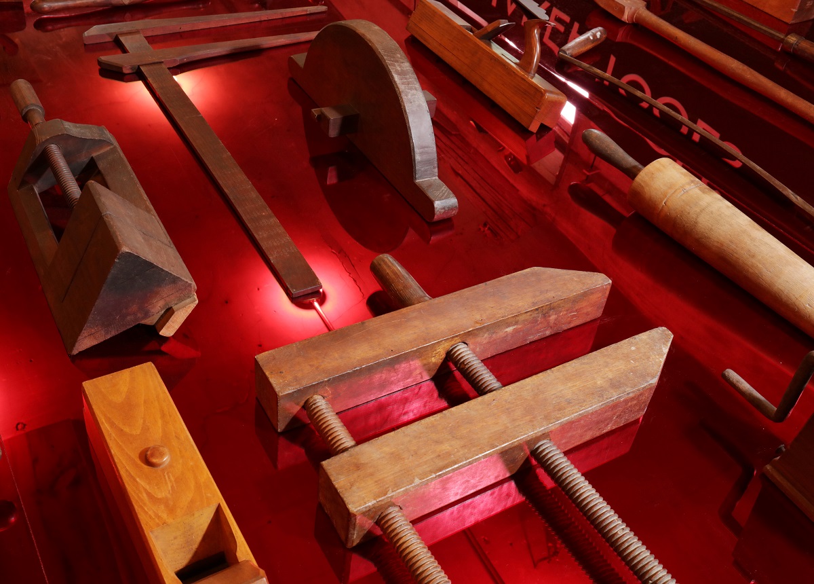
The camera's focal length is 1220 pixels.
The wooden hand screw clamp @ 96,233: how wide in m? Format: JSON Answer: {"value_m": 0.13}
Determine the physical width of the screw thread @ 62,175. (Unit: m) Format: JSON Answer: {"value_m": 0.02}
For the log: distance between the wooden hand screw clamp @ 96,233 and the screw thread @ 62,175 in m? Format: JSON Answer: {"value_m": 0.15}
